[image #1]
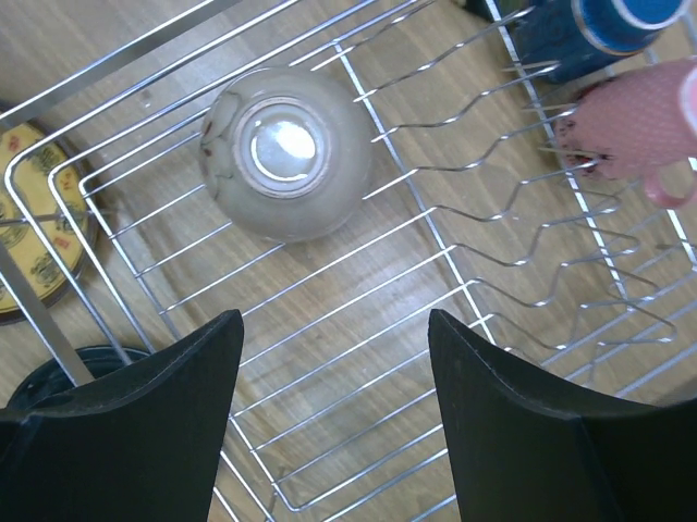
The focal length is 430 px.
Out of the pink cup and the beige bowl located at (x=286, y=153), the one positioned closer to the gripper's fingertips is the beige bowl.
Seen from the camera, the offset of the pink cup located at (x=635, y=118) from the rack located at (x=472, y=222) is 6.9 cm right, 5.2 cm up and 8.9 cm back.
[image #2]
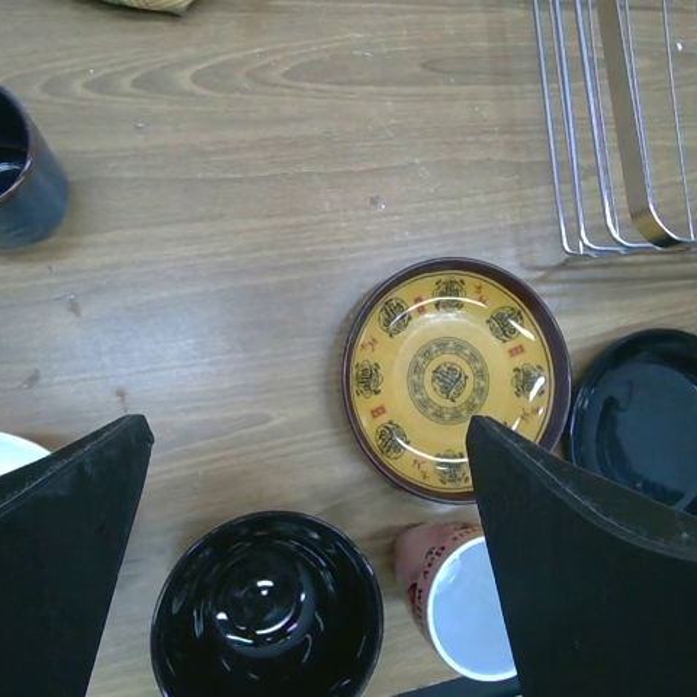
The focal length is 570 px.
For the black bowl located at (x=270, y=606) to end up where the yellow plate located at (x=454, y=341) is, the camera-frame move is 11.2 cm right, 14.9 cm up and 4.9 cm forward.
